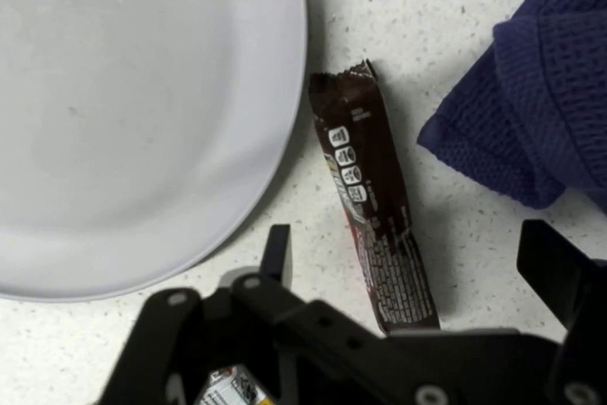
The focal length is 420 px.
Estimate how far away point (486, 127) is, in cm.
19.3
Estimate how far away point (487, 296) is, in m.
0.23
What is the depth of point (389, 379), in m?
0.07
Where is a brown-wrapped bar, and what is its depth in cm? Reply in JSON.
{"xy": [376, 207], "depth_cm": 18.0}
